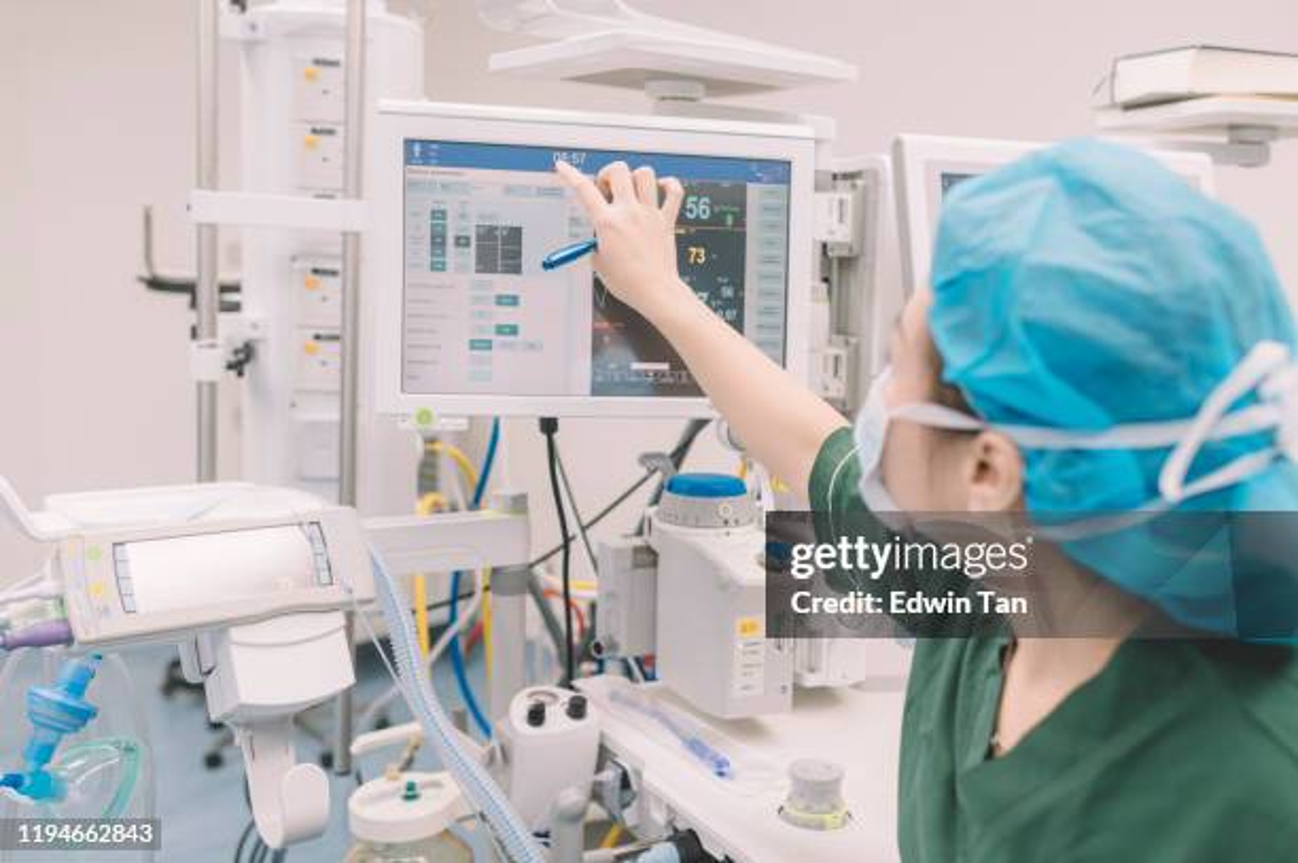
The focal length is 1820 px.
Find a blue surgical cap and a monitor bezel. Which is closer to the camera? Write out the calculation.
Blue surgical cap: at (1108, 340), depth: about 104.7 cm
Monitor bezel: at (563, 136), depth: about 157.6 cm
Compare the depths: 104.7 < 157.6
Closer: blue surgical cap
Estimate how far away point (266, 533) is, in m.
1.325
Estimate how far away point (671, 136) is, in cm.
160.3
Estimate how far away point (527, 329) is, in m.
1.604
